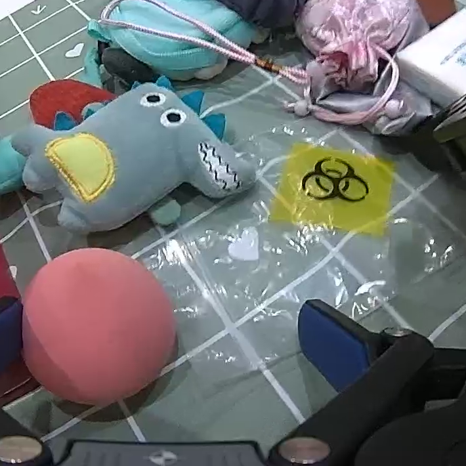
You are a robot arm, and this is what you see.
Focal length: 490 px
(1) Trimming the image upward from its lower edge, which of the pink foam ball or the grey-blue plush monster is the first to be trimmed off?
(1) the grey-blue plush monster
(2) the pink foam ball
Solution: 2
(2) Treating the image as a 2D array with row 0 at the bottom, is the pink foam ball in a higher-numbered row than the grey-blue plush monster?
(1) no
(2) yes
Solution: 1
